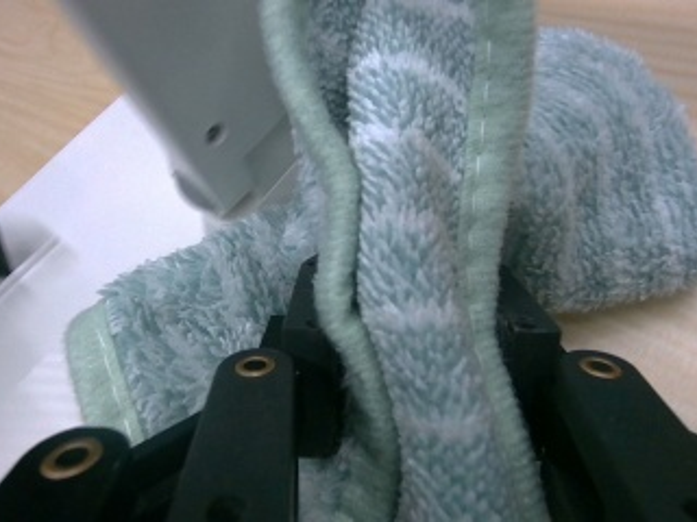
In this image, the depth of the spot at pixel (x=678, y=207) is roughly 0.089 metres.
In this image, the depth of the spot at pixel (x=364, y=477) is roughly 0.071 metres.
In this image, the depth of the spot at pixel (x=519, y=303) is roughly 0.076 metres.
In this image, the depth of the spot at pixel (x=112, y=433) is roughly 0.061 metres.
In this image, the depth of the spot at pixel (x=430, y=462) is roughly 0.064 metres.
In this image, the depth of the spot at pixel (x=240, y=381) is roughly 0.067 metres.
